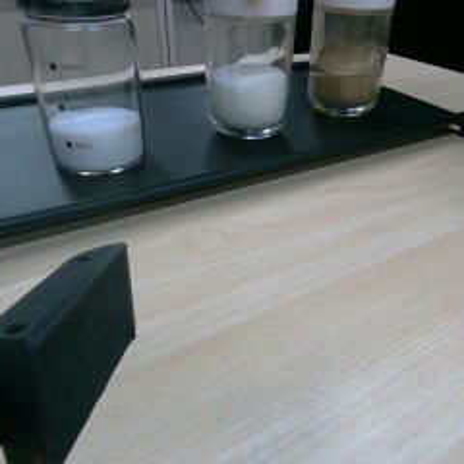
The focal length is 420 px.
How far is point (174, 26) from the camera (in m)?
1.587
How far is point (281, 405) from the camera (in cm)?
14.1
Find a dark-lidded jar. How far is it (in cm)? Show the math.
Position in the image: (86, 91)
Endpoints: (36, 90), (138, 82)
Apparent size = sqrt((138 - 36)^2 + (90 - 82)^2) = 102 px
Actual size: about 5.3 cm
Distance from the camera = focal length * actual size / apparent size = 420 * 5.3 / 102 = 21.8 cm
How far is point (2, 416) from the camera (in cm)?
6.2
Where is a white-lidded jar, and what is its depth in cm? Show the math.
Position in the image: (248, 66)
Endpoints: (205, 69), (290, 69)
Apparent size = 290 - 205 = 85 px
Actual size: about 5.7 cm
Distance from the camera = focal length * actual size / apparent size = 420 * 5.7 / 85 = 28.2 cm
